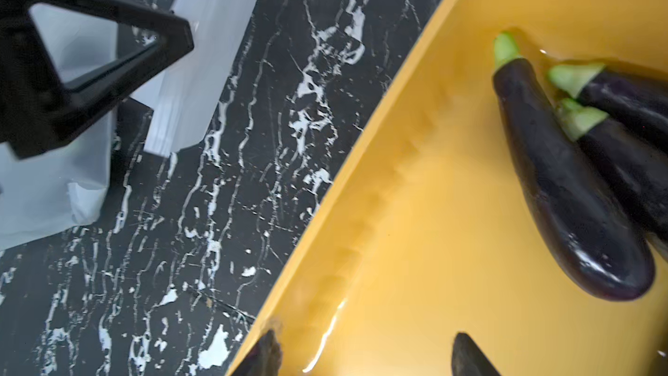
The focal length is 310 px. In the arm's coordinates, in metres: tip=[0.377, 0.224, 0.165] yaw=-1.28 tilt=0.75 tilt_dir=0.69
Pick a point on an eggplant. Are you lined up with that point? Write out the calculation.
Eggplant: pixel (595, 243)
Going straight down, the gripper lands at: (435, 289)
Error right in the image ≈ 0.087 m
Error up in the image ≈ 0.030 m
Image right, in the arm's axes = (cos(yaw), sin(yaw)) = (cos(-1.28), sin(-1.28)) = (0.287, -0.958)
Image up, in the arm's axes = (-sin(yaw), cos(yaw)) = (0.958, 0.287)
Move = error right · image right + error up · image up = 0.087 · (0.287, -0.958) + 0.030 · (0.958, 0.287) = (0.054, -0.075) m
New position = tip + move = (0.377, 0.224) + (0.054, -0.075) = (0.431, 0.149) m
Length of the move = √(0.054² + (-0.075)²) = 0.092 m
Lined up (within 0.02 m)? 0.092 ≥ 0.02, so no
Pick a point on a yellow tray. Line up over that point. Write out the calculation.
Yellow tray: pixel (421, 259)
Going straight down, the gripper lands at: (435, 289)
Error right in the image ≈ -0.010 m
Error up in the image ≈ 0.020 m
Image right, in the arm's axes = (cos(yaw), sin(yaw)) = (cos(-1.28), sin(-1.28)) = (0.287, -0.958)
Image up, in the arm's axes = (-sin(yaw), cos(yaw)) = (0.958, 0.287)
Move = error right · image right + error up · image up = -0.010 · (0.287, -0.958) + 0.020 · (0.958, 0.287) = (0.016, 0.015) m
New position = tip + move = (0.377, 0.224) + (0.016, 0.015) = (0.393, 0.239) m
Length of the move = √(0.016² + 0.015²) = 0.022 m
Lined up before the move (within 0.02 m)? 0.022 ≥ 0.02, so no
